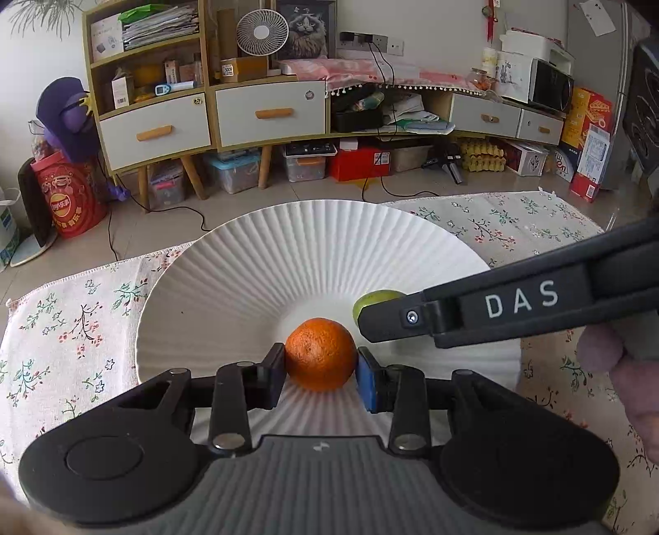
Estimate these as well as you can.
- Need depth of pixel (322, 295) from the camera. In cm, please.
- 20 cm
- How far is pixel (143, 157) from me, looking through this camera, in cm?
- 81 cm
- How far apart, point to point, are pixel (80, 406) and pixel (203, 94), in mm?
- 908 mm
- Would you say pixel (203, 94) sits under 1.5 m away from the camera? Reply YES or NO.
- YES
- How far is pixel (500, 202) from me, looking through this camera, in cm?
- 34 cm
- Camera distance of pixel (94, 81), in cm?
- 59 cm
